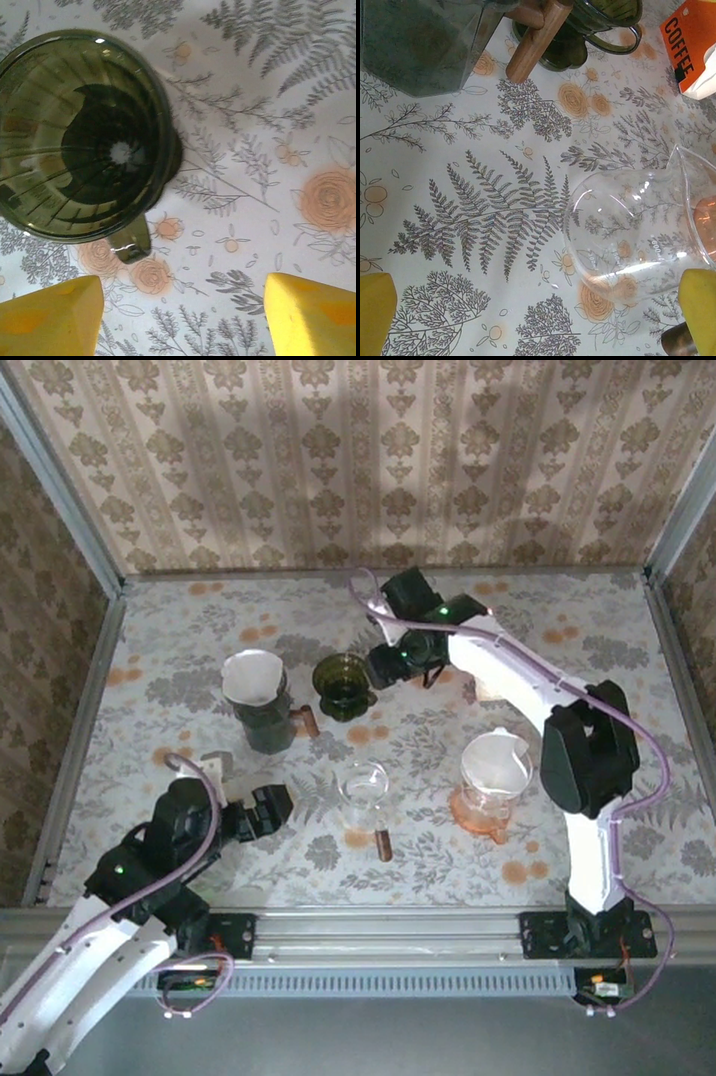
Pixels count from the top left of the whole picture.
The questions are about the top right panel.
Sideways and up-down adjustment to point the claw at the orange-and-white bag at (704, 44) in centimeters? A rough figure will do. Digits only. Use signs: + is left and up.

[-24, +7]

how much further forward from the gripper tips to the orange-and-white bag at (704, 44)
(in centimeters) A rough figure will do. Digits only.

38

